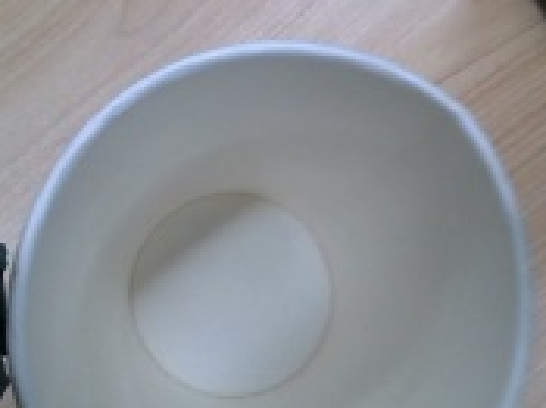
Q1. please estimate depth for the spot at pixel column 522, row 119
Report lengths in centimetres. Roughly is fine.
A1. 20 cm

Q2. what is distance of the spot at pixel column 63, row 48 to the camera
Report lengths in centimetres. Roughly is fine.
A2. 18 cm

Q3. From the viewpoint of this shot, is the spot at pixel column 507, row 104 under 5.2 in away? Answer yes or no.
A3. no

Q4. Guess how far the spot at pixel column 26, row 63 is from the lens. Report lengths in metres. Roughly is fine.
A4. 0.18 m

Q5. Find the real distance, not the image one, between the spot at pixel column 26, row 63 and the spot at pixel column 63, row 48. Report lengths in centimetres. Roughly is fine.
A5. 1 cm

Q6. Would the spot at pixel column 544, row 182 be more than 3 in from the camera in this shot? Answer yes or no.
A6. yes

